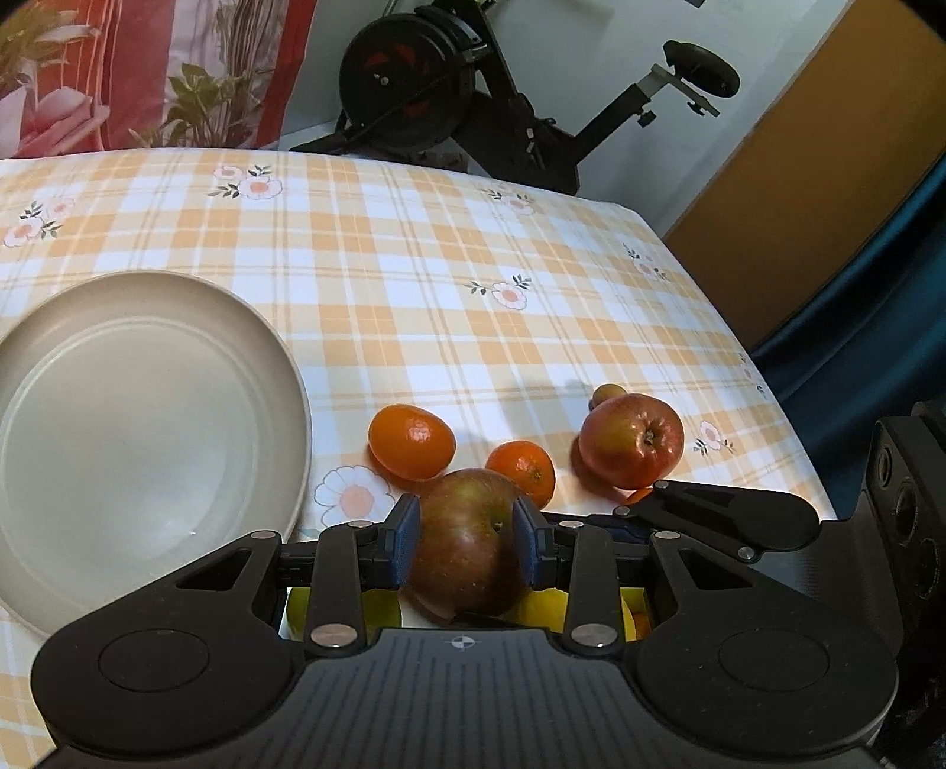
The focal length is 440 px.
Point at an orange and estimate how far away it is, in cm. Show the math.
Location: (408, 439)
Opposite edges: (370, 423), (449, 462)
Size in pixels = sqrt((449 - 370)^2 + (462 - 423)^2) = 88 px
Real size ≈ 4.3 cm
Distance = focal length * real size / size in pixels = 440 * 4.3 / 88 = 21.5 cm
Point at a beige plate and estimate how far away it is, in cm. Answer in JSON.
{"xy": [155, 430], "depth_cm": 17.9}
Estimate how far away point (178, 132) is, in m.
0.538
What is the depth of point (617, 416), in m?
0.246
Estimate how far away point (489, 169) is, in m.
1.185
